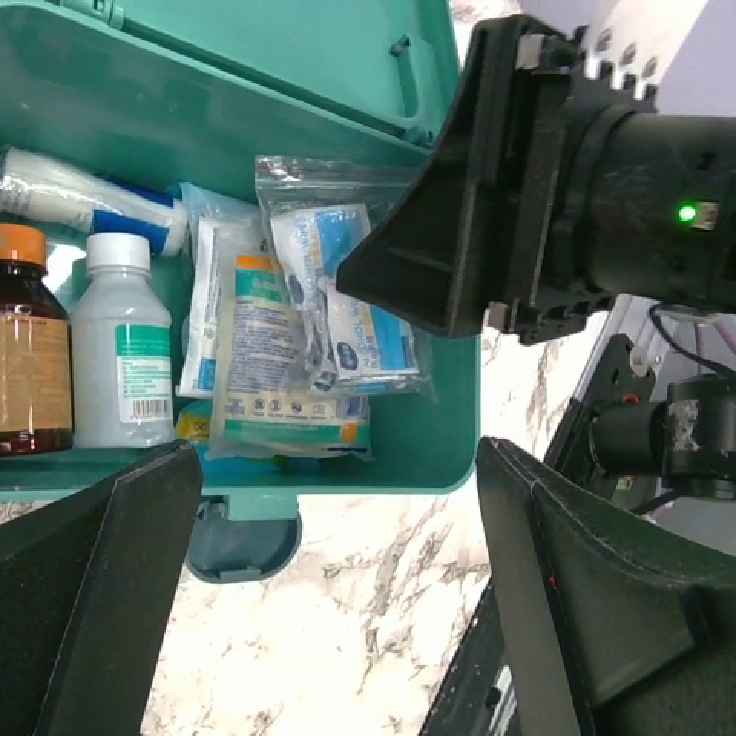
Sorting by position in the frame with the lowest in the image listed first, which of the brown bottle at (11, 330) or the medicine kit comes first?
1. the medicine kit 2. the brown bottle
2.
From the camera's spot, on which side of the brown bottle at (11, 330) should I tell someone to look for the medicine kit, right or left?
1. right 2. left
1.
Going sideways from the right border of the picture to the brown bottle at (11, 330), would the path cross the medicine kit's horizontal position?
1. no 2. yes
2.
